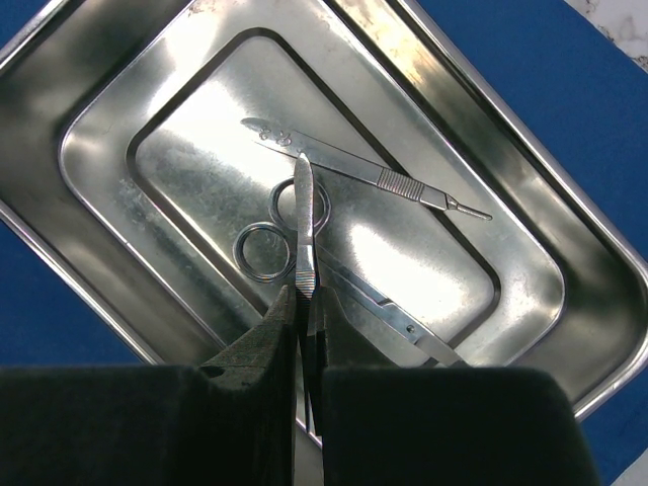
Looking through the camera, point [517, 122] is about 139 millimetres away.
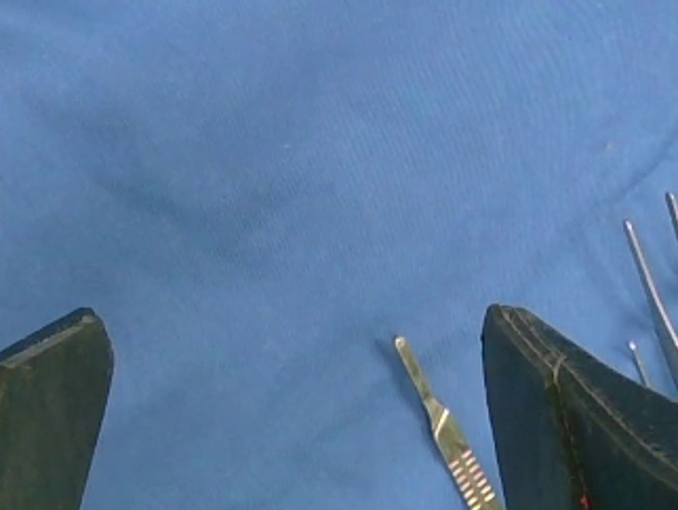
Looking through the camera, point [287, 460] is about 245 millimetres away.
